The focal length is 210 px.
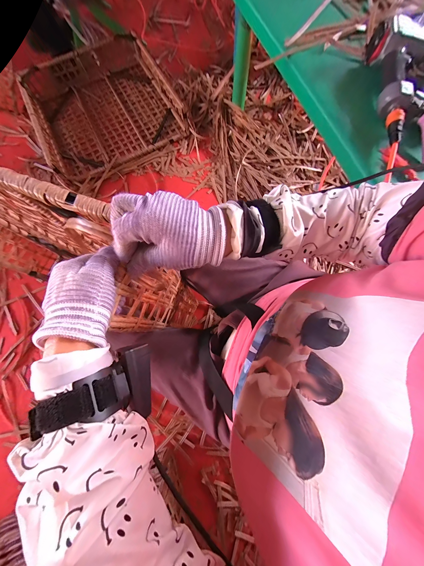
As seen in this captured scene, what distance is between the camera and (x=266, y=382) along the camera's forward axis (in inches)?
8.34

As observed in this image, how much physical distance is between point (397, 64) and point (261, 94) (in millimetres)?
913

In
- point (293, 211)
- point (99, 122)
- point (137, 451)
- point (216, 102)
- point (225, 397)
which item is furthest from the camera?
point (99, 122)

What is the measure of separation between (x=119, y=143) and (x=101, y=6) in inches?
27.53

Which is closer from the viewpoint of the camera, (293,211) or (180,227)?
(180,227)

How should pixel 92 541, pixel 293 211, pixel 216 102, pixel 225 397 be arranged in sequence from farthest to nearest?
1. pixel 216 102
2. pixel 225 397
3. pixel 293 211
4. pixel 92 541

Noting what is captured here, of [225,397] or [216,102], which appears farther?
[216,102]

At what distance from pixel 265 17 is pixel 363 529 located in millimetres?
912

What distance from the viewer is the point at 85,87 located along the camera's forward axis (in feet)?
3.85

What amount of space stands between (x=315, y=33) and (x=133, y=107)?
0.97 m

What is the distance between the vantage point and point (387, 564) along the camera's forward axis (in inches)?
3.87

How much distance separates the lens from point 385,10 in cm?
52.0

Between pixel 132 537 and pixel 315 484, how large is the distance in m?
0.12

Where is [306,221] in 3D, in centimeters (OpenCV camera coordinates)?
(10.2, -6.6, 22.3)

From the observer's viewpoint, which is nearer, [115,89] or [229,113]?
[229,113]

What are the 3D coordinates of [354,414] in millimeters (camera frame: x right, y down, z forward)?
(98, 90, 143)

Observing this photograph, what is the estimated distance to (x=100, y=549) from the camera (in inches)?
4.76

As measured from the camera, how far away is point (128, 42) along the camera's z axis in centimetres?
112.1

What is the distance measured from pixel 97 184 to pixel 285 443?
3.877 feet

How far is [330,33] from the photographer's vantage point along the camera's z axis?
47.7 centimetres

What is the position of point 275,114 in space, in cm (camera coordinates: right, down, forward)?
(32.6, -86.1, 106.0)

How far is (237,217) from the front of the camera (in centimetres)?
19.8

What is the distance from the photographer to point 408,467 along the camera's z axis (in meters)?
0.11
